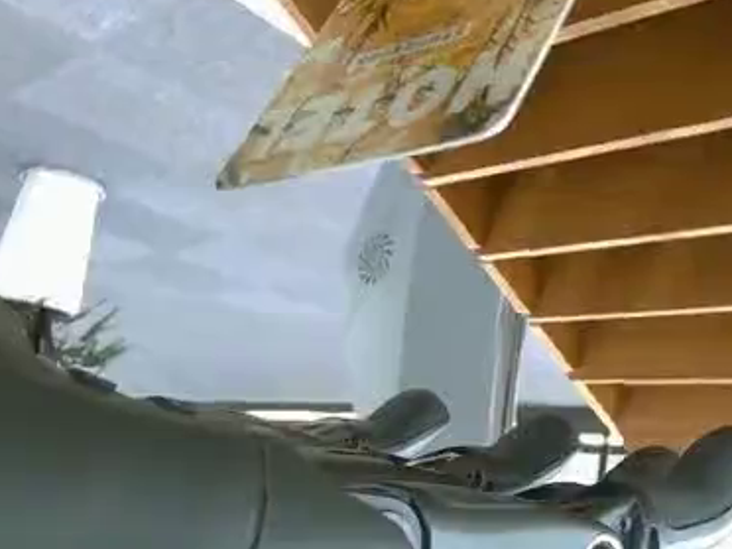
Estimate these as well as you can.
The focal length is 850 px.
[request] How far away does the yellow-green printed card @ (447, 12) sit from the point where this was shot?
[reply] 11.3cm
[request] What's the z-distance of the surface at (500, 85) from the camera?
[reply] 9.1cm
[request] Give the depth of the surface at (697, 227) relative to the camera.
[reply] 16.6cm
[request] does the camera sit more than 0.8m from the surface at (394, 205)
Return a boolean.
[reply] True
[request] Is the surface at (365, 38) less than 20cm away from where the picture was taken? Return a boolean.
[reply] True
